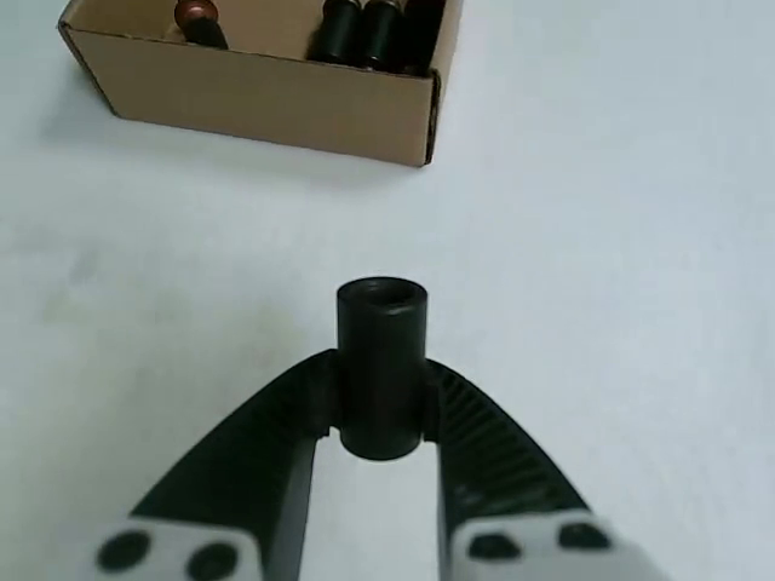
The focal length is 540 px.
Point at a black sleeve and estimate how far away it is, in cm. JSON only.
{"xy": [382, 364], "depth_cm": 11.6}
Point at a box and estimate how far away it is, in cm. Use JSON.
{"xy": [242, 92], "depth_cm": 22.7}
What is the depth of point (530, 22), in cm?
29.2
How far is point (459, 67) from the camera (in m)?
0.28
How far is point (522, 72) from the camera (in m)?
0.28
